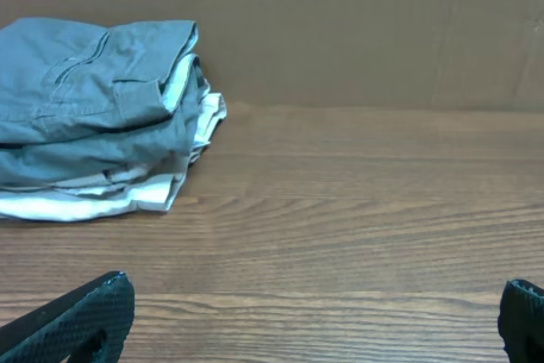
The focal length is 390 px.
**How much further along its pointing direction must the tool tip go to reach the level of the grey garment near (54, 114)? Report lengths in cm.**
24.9 centimetres

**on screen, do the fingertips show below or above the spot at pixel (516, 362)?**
above

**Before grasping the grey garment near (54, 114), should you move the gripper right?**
nope

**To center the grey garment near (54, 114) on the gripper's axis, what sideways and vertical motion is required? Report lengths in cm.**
left 23.4 centimetres, down 4.2 centimetres

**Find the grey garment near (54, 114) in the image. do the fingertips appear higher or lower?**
lower

